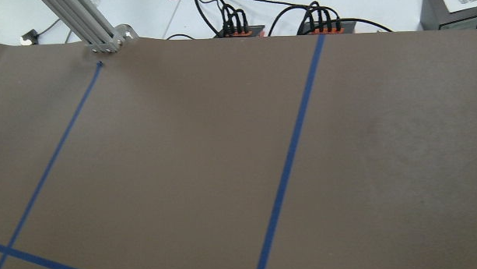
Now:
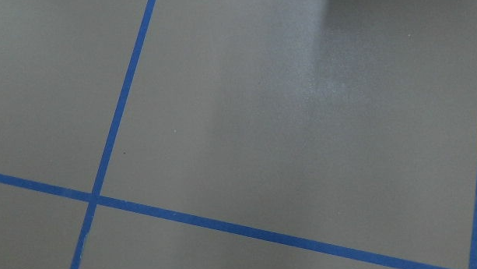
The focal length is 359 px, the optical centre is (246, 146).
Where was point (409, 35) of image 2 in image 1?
out of view
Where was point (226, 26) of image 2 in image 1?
[375, 145]
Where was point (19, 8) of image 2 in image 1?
[178, 135]
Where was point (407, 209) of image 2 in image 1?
out of view
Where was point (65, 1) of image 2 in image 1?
[218, 128]
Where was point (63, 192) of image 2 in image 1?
out of view
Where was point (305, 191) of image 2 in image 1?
out of view
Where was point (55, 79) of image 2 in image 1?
[208, 198]
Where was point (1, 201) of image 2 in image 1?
out of view
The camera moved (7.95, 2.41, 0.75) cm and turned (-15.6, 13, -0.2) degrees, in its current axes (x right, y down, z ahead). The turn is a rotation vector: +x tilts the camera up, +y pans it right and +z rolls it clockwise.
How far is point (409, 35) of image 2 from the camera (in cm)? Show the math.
In image 1: out of view, so can't triangulate
Depth: about 40.5 cm
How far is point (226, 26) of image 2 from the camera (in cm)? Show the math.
In image 1: (375, 145)
Lens distortion: small
With the camera's turn undone = (375, 145) rotated by (15.6, -13, 0.2) degrees = (291, 47)
Parallax in x = 291 - 226 = 65 px
Pixels from centre = 291 - 246 = 45 px
Depth = (focal length * move right - pixels from centre * move ahead) / parallax = (359 * 7.95 - 45 * 0.75) / 65 = (2854.05 - 33.75) / 65 = 2820.3 / 65 = 43.4 cm
